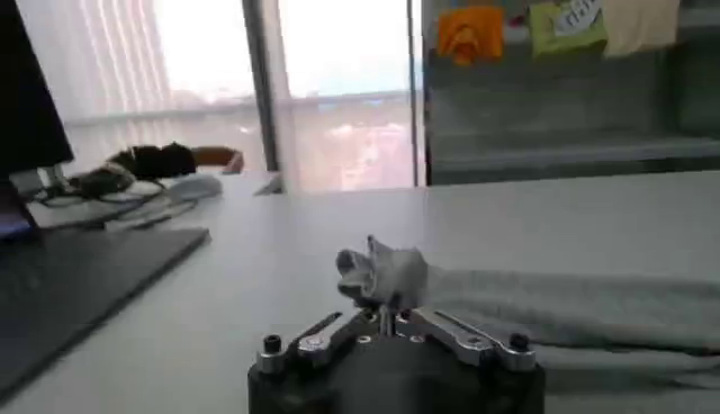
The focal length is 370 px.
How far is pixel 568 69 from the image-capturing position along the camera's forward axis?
54.48 inches

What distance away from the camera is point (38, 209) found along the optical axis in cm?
68.2

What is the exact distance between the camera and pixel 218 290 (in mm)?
349

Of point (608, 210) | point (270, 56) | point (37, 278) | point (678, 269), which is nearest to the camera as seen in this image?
point (678, 269)

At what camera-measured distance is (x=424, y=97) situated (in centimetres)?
101.5

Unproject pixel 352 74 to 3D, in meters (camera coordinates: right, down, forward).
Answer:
(-0.038, -0.612, 1.660)

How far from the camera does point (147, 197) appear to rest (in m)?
0.688

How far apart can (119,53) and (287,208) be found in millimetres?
1737

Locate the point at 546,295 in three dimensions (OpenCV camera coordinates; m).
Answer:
(0.140, 0.064, 0.280)

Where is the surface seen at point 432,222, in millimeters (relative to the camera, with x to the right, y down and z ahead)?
(91, 13, 475)

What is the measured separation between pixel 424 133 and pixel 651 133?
88.5 cm

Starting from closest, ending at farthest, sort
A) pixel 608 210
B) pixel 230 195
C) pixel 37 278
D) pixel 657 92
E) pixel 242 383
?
1. pixel 242 383
2. pixel 37 278
3. pixel 608 210
4. pixel 230 195
5. pixel 657 92

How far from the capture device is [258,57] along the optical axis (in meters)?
1.687

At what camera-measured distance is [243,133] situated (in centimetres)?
182.6

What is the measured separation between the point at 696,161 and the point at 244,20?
1843mm

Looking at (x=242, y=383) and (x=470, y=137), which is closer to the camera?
(x=242, y=383)

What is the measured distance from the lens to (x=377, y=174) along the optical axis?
1.782 meters

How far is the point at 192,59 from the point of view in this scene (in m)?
1.742

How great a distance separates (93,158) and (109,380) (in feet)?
6.963

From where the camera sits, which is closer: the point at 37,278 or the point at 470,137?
the point at 37,278

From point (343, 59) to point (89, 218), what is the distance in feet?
4.254

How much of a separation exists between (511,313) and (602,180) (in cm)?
45.6

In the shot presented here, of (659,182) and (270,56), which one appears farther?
(270,56)
